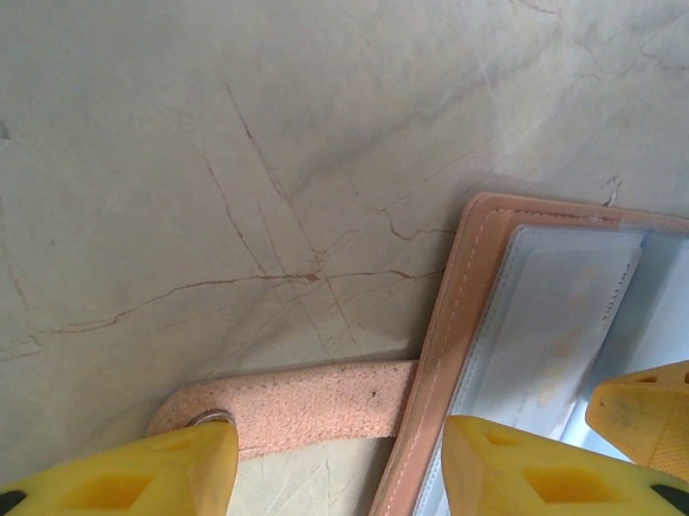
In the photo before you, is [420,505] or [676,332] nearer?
[420,505]

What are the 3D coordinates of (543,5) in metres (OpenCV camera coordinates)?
(0.038, -0.049, 0.091)

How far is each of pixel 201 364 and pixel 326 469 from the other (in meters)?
0.050

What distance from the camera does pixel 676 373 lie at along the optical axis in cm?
14.0

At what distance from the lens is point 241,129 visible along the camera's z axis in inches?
2.83

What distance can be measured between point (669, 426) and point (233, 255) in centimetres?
13.1

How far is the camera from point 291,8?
0.225ft

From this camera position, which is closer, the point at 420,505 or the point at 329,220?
the point at 329,220

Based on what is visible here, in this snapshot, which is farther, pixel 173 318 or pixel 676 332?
pixel 676 332

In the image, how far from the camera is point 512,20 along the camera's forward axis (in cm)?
8.9

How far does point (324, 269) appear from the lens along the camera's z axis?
0.090 meters

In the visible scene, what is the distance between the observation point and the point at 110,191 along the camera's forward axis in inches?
2.60

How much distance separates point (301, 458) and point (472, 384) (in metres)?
0.045

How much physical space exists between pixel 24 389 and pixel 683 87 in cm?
16.3

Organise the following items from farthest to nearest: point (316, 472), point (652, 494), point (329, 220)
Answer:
point (316, 472) > point (329, 220) > point (652, 494)

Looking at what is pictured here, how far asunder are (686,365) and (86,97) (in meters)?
0.170

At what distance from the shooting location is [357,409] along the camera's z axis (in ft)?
0.364

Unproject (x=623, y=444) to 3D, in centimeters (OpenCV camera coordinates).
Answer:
(8.5, 5.7, 14.2)

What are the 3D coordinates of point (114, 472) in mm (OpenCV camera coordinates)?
(-35, 33, 68)

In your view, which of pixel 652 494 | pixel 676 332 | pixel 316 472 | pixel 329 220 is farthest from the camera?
pixel 676 332

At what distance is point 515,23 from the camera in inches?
3.53

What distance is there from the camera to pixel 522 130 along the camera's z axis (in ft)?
0.333

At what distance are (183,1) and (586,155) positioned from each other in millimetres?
98
